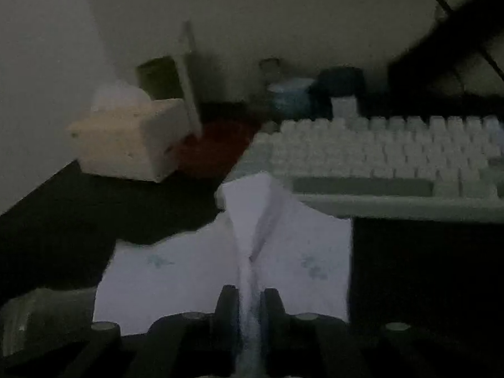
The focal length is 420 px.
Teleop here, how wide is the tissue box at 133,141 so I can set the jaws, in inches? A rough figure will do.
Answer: That'd be about 3 in.
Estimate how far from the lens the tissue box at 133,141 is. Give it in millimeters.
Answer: Somewhere near 446 mm.
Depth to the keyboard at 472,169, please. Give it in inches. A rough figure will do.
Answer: The depth is 12 in.
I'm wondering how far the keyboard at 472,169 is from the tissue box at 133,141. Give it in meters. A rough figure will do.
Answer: approx 0.34 m
